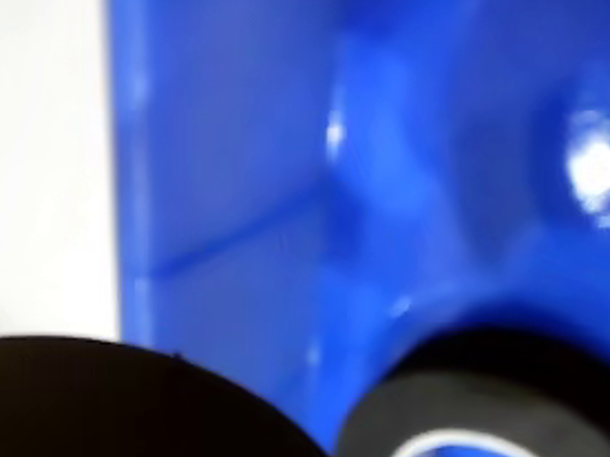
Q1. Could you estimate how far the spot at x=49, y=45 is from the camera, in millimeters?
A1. 204 mm

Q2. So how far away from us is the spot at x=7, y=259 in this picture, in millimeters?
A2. 255 mm

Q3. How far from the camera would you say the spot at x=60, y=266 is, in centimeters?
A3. 24.3 cm

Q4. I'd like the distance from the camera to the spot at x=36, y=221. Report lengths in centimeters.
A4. 24.0 cm

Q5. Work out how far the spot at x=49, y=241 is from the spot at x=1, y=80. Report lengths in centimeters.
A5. 6.8 cm

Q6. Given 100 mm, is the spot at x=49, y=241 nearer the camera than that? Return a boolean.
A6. false

